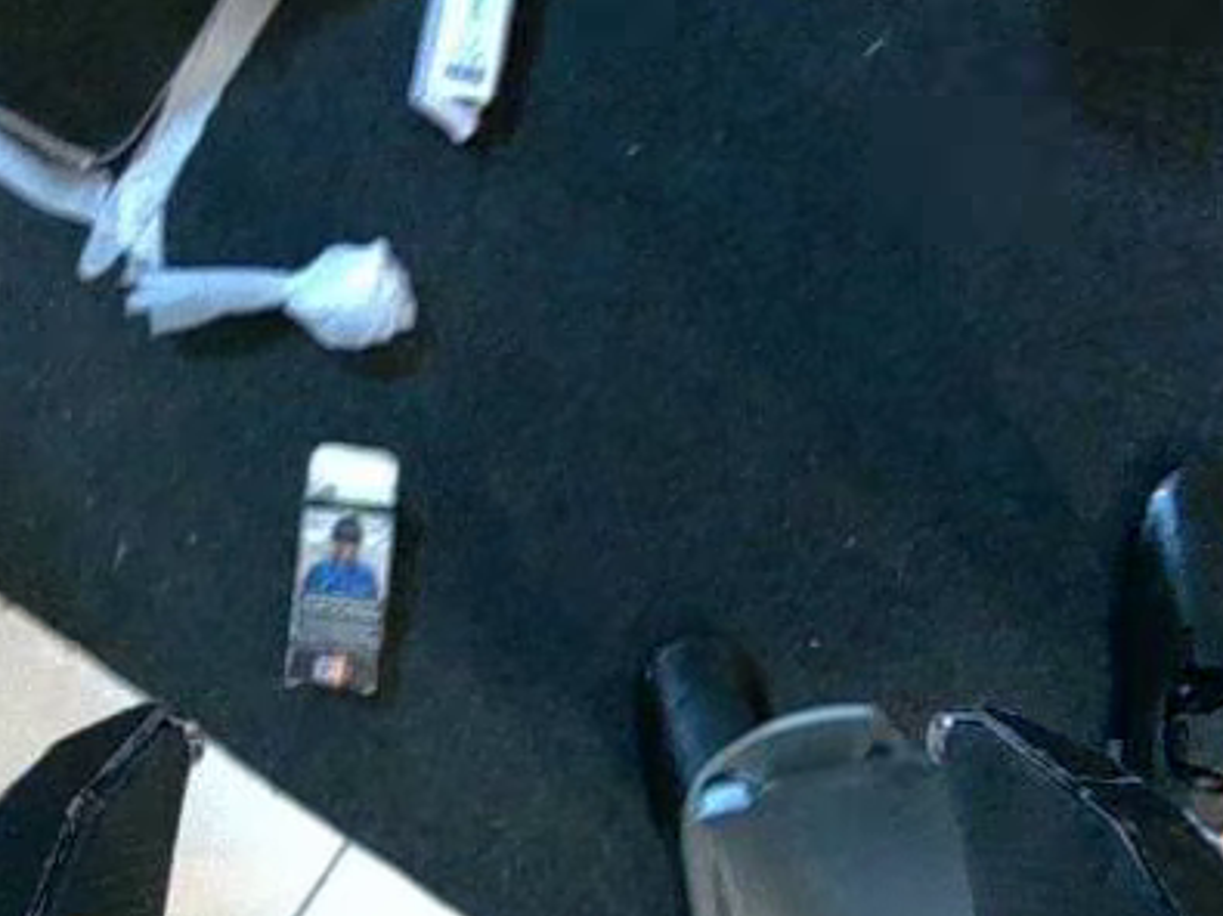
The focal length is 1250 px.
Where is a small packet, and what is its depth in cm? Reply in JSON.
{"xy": [348, 481], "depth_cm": 63.9}
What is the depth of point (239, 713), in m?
0.669
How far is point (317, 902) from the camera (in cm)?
67.7
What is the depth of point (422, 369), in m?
0.646
